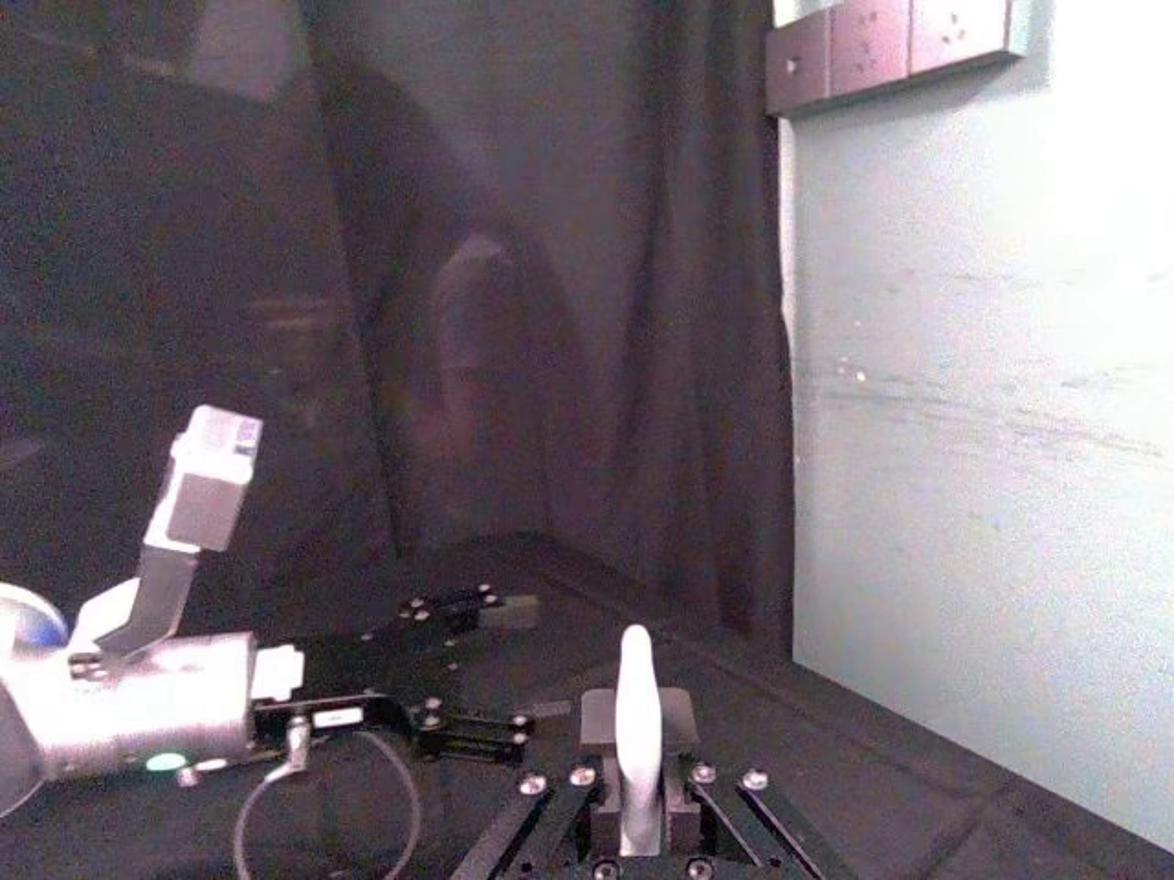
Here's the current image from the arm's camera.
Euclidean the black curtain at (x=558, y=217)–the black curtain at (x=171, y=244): 39 centimetres
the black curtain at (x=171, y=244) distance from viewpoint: 67 centimetres
